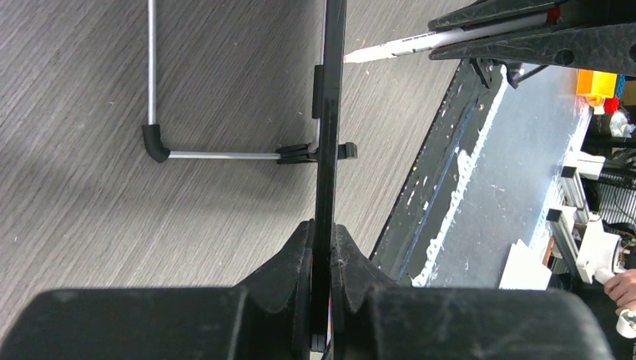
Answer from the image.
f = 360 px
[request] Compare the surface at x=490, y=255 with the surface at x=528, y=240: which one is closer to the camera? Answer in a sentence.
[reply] Of the surface at x=490, y=255 and the surface at x=528, y=240, the one in front from the camera's view is the surface at x=490, y=255.
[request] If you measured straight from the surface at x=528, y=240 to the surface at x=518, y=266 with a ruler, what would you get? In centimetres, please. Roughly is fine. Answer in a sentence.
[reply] The straight-line distance between the surface at x=528, y=240 and the surface at x=518, y=266 is 8cm.
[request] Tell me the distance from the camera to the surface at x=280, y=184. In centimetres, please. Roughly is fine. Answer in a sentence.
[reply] Along the camera's viewing axis, the surface at x=280, y=184 is 31cm out.
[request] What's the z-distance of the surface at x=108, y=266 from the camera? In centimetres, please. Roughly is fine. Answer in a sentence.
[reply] Measured from the camera, the surface at x=108, y=266 is 23cm away.
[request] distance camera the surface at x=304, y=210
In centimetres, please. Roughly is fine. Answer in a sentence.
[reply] The image puts the surface at x=304, y=210 at a depth of 33cm.
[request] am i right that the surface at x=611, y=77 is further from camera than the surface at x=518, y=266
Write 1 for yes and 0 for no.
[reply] 1
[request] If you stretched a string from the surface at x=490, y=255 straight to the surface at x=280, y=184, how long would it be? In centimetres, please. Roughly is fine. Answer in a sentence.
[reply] The straight-line distance between the surface at x=490, y=255 and the surface at x=280, y=184 is 47cm.
